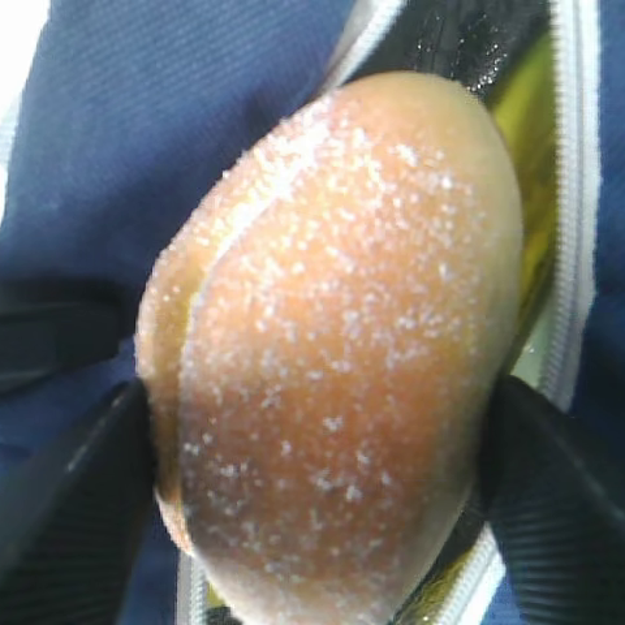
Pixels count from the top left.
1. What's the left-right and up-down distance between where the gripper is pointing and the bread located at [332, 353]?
Right by 0.002 m, up by 0.027 m.
